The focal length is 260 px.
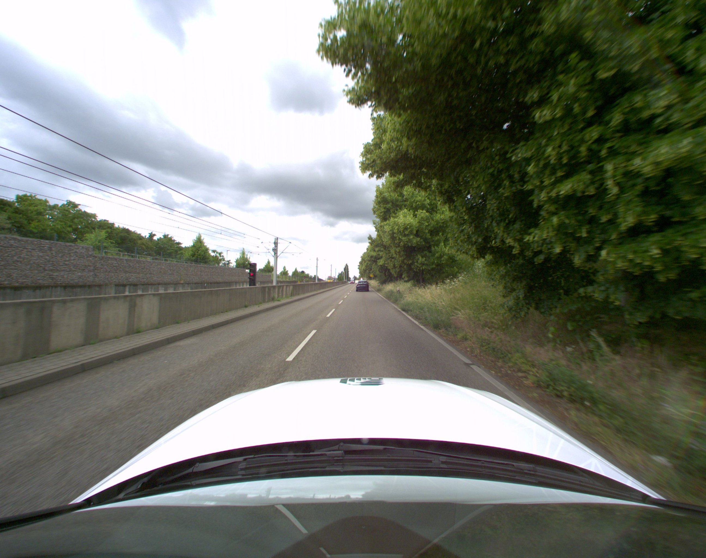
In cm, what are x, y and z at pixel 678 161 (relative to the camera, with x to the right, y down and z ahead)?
(262, -93, 216)

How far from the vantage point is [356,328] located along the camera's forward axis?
330 inches

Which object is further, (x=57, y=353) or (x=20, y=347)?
(x=57, y=353)

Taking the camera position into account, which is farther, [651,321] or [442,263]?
[442,263]

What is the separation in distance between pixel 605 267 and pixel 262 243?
1304 inches

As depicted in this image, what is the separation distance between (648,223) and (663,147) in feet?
4.01

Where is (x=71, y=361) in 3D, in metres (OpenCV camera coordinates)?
(-5.06, 1.47, 4.67)

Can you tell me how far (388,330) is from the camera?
317 inches

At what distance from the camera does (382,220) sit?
18.8 m

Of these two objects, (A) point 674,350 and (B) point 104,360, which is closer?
(A) point 674,350

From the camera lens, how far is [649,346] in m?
3.89

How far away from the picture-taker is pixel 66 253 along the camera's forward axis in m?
13.8

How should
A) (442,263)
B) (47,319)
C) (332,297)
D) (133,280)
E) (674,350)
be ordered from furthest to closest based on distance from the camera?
1. (332,297)
2. (133,280)
3. (442,263)
4. (47,319)
5. (674,350)

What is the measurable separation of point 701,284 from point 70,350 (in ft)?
31.1

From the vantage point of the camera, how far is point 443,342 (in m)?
6.43

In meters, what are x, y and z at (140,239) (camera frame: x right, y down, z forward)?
(-48.10, -8.31, 58.50)

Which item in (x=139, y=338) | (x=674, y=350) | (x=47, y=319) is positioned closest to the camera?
(x=674, y=350)

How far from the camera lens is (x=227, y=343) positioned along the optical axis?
6621 millimetres

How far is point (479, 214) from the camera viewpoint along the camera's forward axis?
496cm

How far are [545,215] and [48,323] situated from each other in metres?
8.64

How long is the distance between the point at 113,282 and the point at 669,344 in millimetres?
23238

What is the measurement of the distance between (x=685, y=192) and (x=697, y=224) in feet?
1.05

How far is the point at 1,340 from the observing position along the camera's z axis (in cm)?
430
